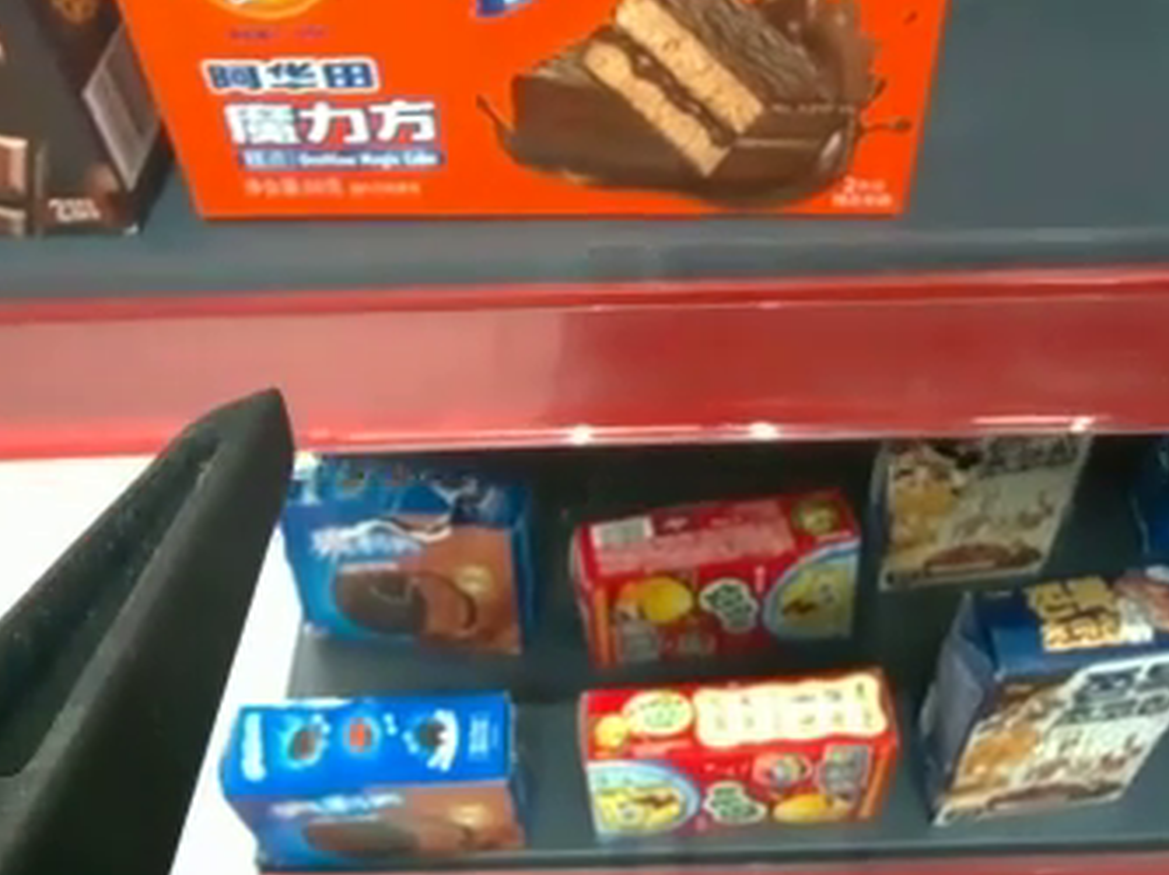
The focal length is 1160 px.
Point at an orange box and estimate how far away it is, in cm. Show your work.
Position in the image: (509, 40)
Opposite edges: (138, 40), (936, 40)
Apparent size = 936 − 138 = 798 px
Real size ≈ 11.9 cm
Distance from the camera = focal length × real size ÷ apparent size = 1160 × 11.9 ÷ 798 = 17.3 cm
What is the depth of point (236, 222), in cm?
19.7
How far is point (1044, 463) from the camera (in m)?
0.451
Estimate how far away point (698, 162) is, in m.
0.186
